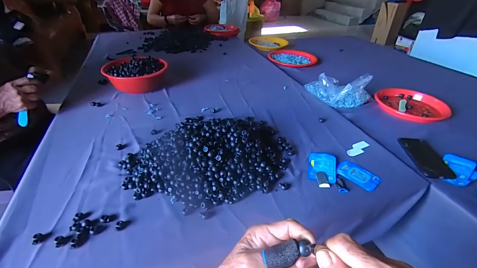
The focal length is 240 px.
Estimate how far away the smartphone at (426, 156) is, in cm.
64.8
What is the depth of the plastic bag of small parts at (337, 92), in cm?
89.6
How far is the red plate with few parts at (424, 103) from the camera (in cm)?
88.2
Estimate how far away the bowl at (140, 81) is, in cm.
94.3
